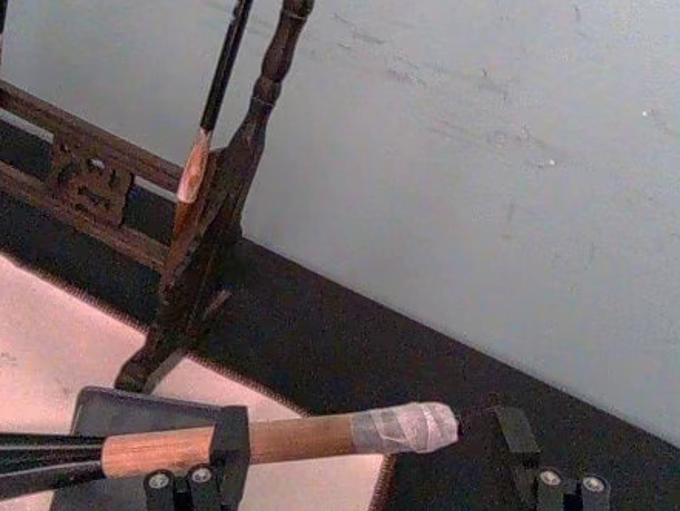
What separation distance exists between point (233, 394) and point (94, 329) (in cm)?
8.6

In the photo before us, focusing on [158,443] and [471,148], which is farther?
[471,148]

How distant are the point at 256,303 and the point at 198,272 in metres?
0.122

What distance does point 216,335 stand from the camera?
37.9 cm

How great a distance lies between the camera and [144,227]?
46.7 cm

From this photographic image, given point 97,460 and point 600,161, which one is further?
point 600,161

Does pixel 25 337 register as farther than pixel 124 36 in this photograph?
No

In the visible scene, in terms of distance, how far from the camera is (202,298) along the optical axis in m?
0.331

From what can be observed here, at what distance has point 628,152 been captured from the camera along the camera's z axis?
0.396 m

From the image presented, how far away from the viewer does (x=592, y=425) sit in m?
0.439

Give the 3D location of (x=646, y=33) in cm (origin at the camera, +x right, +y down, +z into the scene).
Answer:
(19.0, -13.7, 36.7)

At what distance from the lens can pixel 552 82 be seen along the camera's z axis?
1.286 feet

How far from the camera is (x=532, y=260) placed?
44.1cm

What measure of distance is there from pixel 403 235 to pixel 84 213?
0.750 feet

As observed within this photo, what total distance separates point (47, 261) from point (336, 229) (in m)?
0.205

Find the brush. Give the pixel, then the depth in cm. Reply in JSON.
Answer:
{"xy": [287, 443], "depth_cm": 19.5}

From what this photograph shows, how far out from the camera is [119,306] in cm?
36.7

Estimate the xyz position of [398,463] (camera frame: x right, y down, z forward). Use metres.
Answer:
(0.033, 0.116, 0.342)
